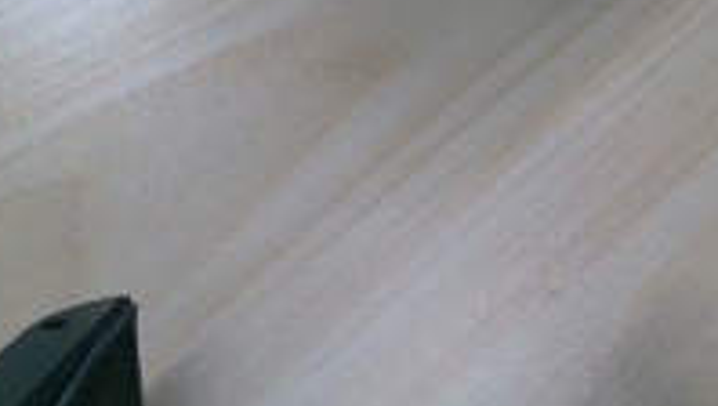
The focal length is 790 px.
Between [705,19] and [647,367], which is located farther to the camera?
[705,19]

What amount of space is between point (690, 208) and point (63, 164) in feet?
0.326

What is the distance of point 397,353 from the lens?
10.9 cm

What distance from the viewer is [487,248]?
0.119 m

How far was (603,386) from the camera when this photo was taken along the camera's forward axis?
0.350 ft

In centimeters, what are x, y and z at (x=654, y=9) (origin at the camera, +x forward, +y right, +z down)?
(14.9, 5.4, -3.5)

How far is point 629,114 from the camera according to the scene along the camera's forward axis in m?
0.134

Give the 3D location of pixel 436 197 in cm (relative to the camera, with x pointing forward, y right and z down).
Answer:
(12.4, 1.2, -0.1)

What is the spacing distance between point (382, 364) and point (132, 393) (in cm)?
3.7

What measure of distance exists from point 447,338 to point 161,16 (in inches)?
3.14

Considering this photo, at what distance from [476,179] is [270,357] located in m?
0.044

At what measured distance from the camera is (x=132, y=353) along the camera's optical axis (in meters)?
0.086

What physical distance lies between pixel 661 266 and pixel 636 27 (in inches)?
1.98

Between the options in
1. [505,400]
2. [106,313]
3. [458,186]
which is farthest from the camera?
[458,186]

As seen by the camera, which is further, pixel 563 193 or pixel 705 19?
pixel 705 19

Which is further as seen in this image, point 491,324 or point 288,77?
point 288,77

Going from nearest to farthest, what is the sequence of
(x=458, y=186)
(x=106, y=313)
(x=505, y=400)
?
(x=106, y=313) → (x=505, y=400) → (x=458, y=186)

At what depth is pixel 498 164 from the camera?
128 millimetres

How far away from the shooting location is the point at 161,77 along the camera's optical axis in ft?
0.453

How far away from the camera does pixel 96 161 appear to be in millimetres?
128

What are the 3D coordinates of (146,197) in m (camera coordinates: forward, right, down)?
(0.124, -0.033, -0.001)

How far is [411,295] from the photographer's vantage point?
115 mm

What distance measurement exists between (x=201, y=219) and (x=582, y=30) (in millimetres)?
76
